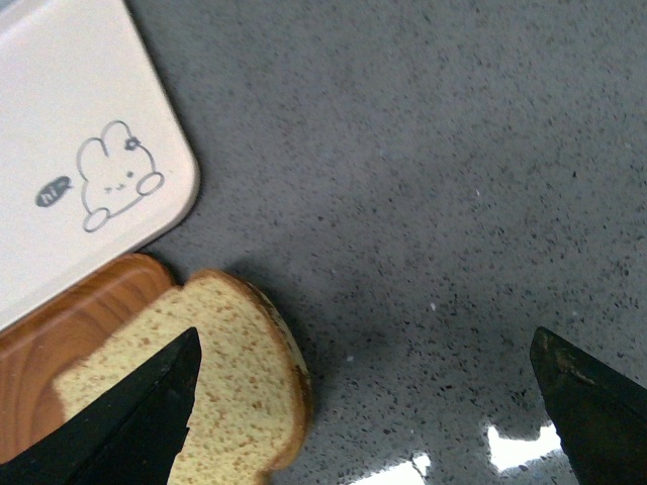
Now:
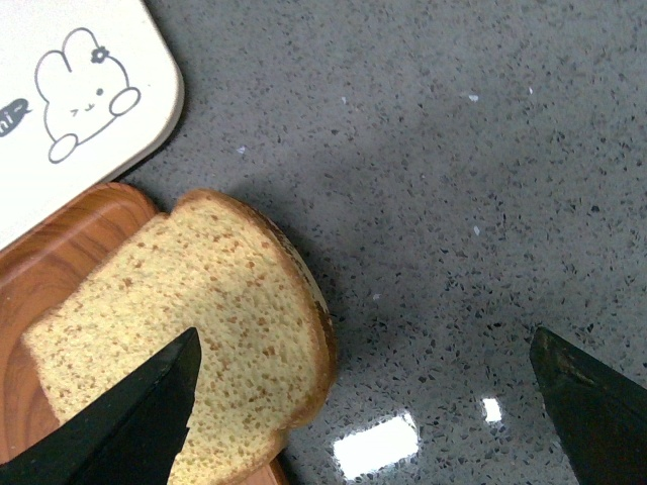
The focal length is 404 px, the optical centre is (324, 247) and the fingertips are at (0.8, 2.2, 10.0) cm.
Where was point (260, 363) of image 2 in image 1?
[250, 414]
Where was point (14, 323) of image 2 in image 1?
[44, 369]
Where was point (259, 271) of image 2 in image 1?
[252, 338]
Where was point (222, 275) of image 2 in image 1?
[223, 340]
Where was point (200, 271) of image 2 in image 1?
[205, 335]
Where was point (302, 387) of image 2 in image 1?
[282, 436]
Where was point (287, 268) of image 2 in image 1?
[274, 337]
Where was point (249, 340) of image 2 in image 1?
[241, 394]
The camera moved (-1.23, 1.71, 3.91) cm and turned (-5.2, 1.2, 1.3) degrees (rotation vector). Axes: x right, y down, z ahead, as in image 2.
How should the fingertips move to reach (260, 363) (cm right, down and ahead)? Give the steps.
Same point in image 1: (250, 414)
Lens distortion: small
Without the rotation = (250, 414) rotated by (5.2, -1.2, -1.3) degrees = (247, 375)
Disparity in x = 247 - 260 = -13 px
Pixels from centre = 247 - 324 = -77 px
Depth = (focal length · move right - pixels from centre · move ahead) / disparity = (404 · (-1.23) - (-77) · 3.91) / (-13) = (-496.92 - (-301.07)) / (-13) = -195.85 / (-13) = 15.1 cm
Right of the camera = (x - centre x) · depth / focal length = (260 - 324) · 15.1 / 404 = -2.4 cm
Down from the camera = (y - centre y) · depth / focal length = (363 - 247) · 15.1 / 404 = 4.3 cm
From the fingertips = (right, down, depth) - fingertips = (-2.4, 4.3, 15.1) - (0.8, 2.2, 10.0) = (-3.2, 2.1, 5.1) cm
Would closing now pinch that exact spot? no
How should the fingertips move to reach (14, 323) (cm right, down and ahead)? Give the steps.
Same point in image 1: (44, 369)
Lens distortion: small
Without the rotation = (44, 369) rotated by (5.2, -1.2, -1.3) degrees = (41, 338)
Disparity in x = 41 - 14 = 27 px
Pixels from centre = 41 - 324 = -283 px
Depth = (focal length · move right - pixels from centre · move ahead) / disparity = (404 · (-1.23) - (-283) · 3.91) / 27 = (-496.92 - (-1106.53)) / 27 = 609.61 / 27 = 22.6 cm
Right of the camera ≈ -17.5 cm
Down from the camera ≈ 4.4 cm
From the fingertips = (right, down, depth) - fingertips = (-17.5, 4.4, 22.6) - (0.8, 2.2, 10.0) = (-18.3, 2.2, 12.6) cm
Would closing now pinch that exact spot? no
